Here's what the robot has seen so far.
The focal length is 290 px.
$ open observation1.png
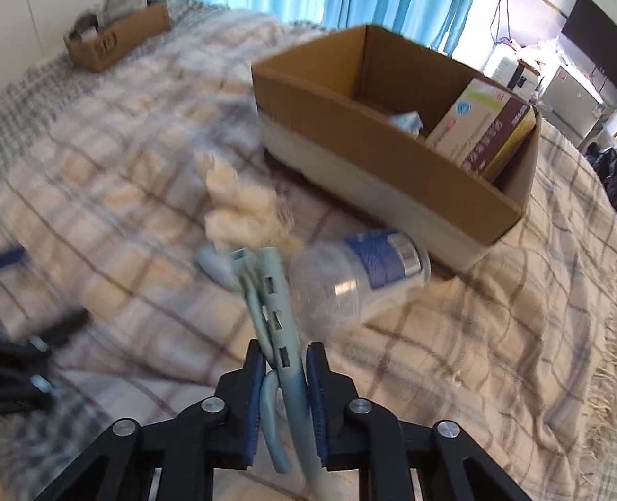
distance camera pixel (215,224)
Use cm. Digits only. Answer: 20.6
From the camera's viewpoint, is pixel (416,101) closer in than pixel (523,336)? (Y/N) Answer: N
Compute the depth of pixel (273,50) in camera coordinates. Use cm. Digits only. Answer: 40.7
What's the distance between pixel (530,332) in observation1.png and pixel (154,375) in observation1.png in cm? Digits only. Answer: 32.9
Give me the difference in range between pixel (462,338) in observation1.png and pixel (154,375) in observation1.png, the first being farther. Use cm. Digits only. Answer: 4.8
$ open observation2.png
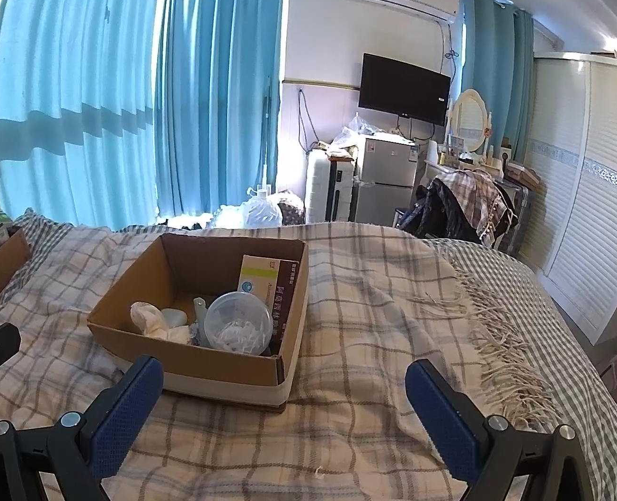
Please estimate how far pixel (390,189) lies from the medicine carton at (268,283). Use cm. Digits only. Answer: 174.0
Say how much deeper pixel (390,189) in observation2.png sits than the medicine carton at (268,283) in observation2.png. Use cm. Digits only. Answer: 156.3
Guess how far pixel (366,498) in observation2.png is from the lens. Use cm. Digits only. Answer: 17.9
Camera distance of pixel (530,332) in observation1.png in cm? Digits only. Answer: 21.8
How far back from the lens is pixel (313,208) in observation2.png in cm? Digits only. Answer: 194.0
